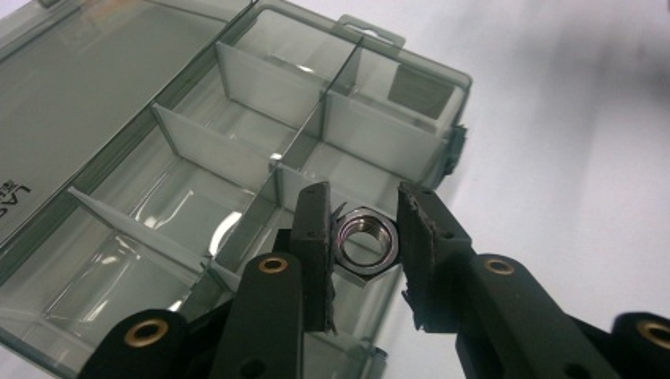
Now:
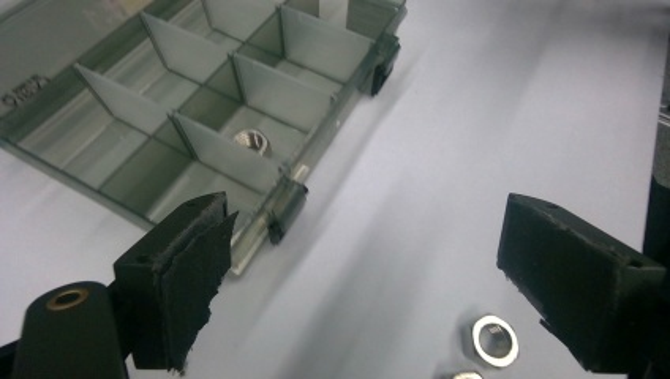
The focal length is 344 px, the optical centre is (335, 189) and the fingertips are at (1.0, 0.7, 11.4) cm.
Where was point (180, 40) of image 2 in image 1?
[203, 137]
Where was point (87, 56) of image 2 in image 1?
[85, 170]
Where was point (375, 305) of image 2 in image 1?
out of view
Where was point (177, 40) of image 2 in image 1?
[199, 136]
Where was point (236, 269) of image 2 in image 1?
out of view
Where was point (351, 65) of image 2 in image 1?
[415, 165]
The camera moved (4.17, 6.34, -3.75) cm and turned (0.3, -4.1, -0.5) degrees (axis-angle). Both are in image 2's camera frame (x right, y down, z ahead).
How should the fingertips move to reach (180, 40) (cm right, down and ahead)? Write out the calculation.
In image 1: (203, 137)
Lens distortion: small
With the camera's turn undone = (203, 137) rotated by (-0.3, 4.1, 0.5) degrees = (231, 139)
Shift in y = 139 - 40 = 99 px
Pixels from centre = 139 - 189 = -50 px
Depth = (focal length * move down - pixels from centre * move ahead) / shift = (344 * 6.34 - (-50) * (-3.75)) / 99 = (2180.96 - 187.5) / 99 = 1993.46 / 99 = 20.1 cm
Right of the camera = (x - centre x) * depth / focal length = (180 - 335) * 20.1 / 344 = -9.1 cm
Down from the camera = (y - centre y) * depth / focal length = (40 - 189) * 20.1 / 344 = -8.7 cm
Offset = (right, down, depth) - fingertips = (-9.1, -8.7, 20.1) - (1.0, 0.7, 11.4) = (-10.1, -9.4, 8.7) cm
Between the fingers? no
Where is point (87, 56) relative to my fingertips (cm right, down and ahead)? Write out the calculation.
In image 1: (85, 170)
Lens distortion: small
With the camera's turn undone = (85, 170) rotated by (-0.3, 4.1, 0.5) degrees = (121, 171)
Shift in y = 171 - 56 = 115 px
Pixels from centre = 171 - 189 = -18 px
Depth = (focal length * move down - pixels from centre * move ahead) / shift = (344 * 6.34 - (-18) * (-3.75)) / 115 = (2180.96 - 67.5) / 115 = 2113.46 / 115 = 18.4 cm
Right of the camera: about -13.4 cm
Down from the camera: about -7.2 cm
Offset = (right, down, depth) - fingertips = (-13.4, -7.2, 18.4) - (1.0, 0.7, 11.4) = (-14.4, -7.9, 7.0) cm
Between the fingers? no
